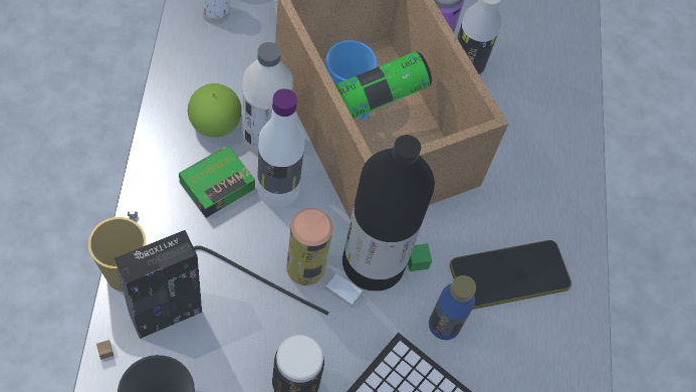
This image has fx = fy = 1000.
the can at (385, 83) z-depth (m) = 1.37
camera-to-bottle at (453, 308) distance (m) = 1.25
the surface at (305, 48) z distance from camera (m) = 1.33
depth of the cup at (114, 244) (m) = 1.31
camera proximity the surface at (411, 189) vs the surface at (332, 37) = surface at (411, 189)
